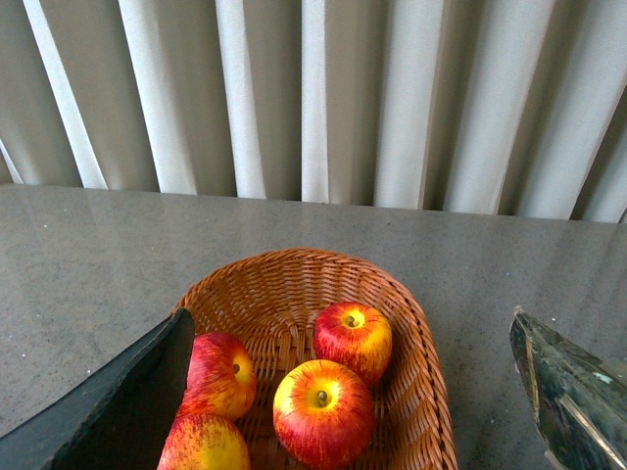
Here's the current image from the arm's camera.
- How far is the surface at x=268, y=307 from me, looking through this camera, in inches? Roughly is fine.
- 17 inches
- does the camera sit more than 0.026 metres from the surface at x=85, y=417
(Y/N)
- Y
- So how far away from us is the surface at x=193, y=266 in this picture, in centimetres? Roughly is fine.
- 53 centimetres
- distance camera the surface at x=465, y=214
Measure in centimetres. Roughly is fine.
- 67 centimetres
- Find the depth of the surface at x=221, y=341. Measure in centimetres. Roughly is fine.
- 30 centimetres
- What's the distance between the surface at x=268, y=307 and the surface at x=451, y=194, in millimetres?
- 417 millimetres
